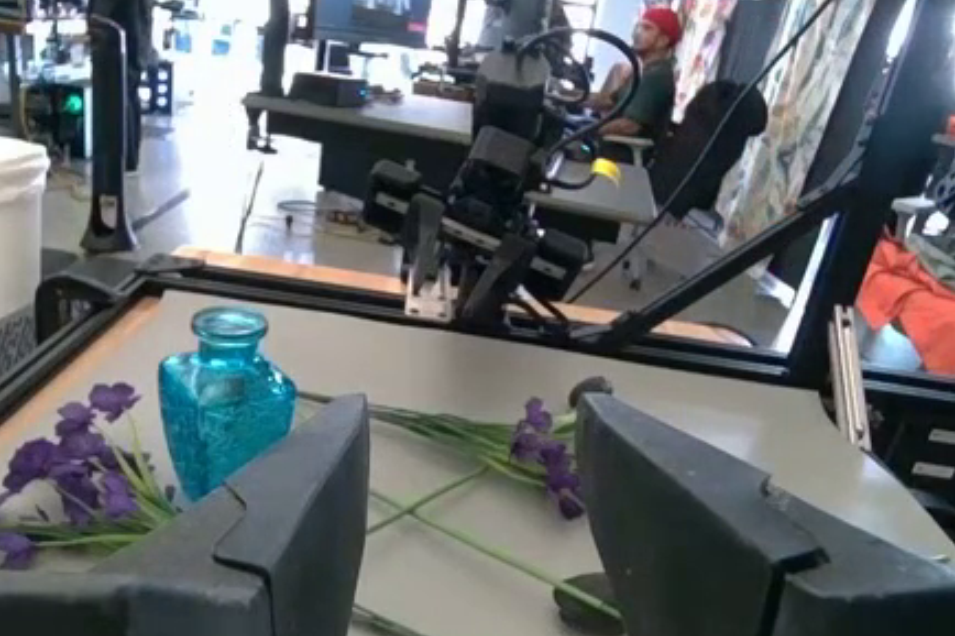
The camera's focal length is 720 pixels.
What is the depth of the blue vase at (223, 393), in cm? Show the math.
Actual size: about 7.9 cm
Opposite edges: (163, 420), (280, 370)
Apparent size = sqrt((280 - 163)^2 + (420 - 370)^2) = 127 px
Depth = focal length * actual size / apparent size = 720 * 7.9 / 127 = 44.8 cm
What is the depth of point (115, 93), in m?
3.058
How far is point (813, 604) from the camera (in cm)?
5.5
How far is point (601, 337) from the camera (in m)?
0.772
